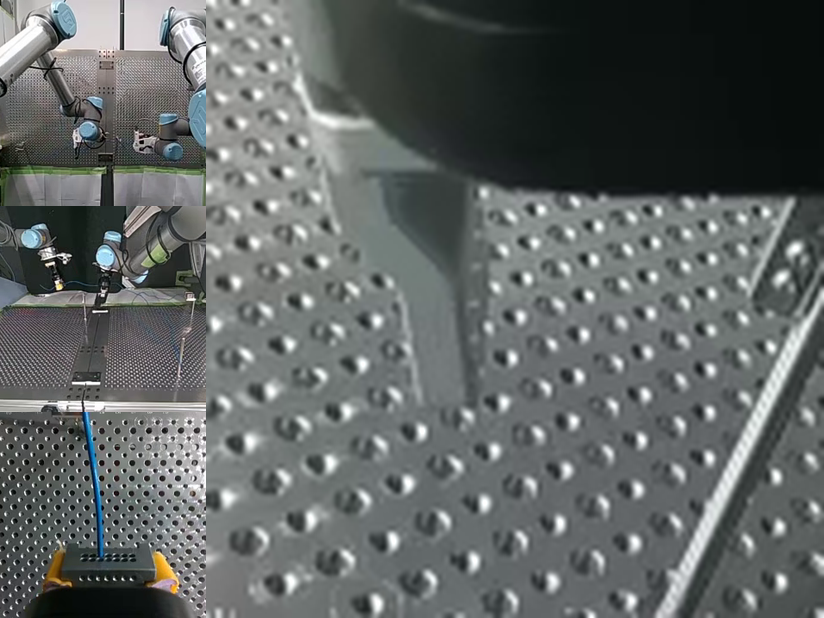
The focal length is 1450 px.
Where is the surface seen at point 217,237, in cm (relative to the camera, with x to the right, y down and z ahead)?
(-8.5, -2.1, 42.6)

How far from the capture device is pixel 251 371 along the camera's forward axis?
38.5 cm

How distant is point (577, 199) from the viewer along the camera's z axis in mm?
491

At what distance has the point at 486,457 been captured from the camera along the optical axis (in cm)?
38.6

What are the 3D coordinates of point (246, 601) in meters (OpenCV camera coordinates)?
(-0.059, 0.065, 0.328)

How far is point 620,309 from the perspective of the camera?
17.63 inches

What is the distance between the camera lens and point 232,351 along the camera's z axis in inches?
15.39

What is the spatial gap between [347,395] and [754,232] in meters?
0.180

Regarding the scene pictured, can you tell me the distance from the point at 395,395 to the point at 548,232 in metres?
0.104

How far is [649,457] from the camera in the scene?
398 mm

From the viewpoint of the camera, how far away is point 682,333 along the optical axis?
447 mm

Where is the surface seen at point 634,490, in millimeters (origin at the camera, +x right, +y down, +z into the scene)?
(32, 49, 389)

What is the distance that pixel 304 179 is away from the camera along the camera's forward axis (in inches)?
18.13

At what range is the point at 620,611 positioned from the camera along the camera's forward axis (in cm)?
35.5
